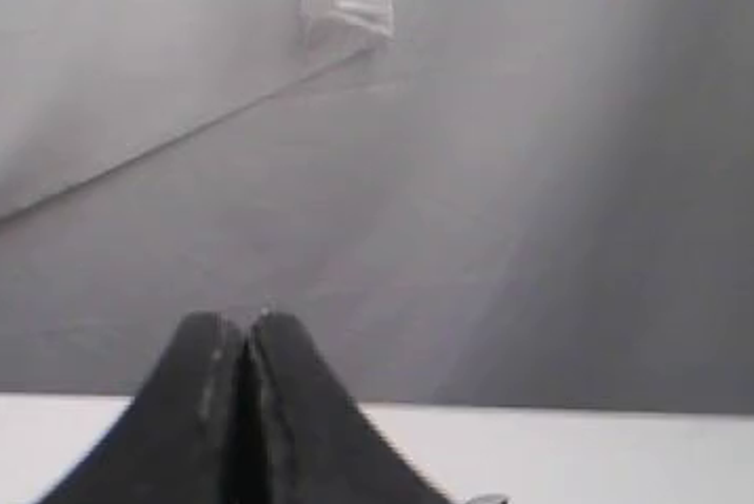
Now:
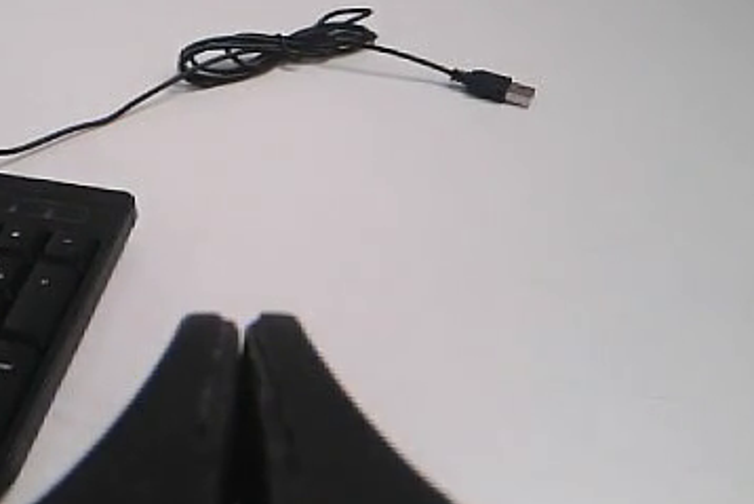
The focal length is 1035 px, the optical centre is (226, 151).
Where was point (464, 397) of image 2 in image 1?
out of view
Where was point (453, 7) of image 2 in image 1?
[586, 489]
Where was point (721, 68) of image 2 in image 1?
out of view
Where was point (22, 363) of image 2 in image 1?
out of view
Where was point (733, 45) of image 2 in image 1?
out of view
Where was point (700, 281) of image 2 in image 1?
out of view
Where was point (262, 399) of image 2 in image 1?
on the gripper
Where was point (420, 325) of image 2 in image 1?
out of view
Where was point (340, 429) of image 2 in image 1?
on the gripper
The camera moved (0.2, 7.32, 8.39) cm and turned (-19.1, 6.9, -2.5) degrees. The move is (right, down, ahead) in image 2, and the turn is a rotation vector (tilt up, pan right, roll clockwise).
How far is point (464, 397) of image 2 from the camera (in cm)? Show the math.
In image 1: out of view, so can't triangulate
Depth ≈ 35.2 cm
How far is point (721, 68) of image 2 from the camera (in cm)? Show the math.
In image 1: out of view, so can't triangulate
Depth ≈ 54.7 cm
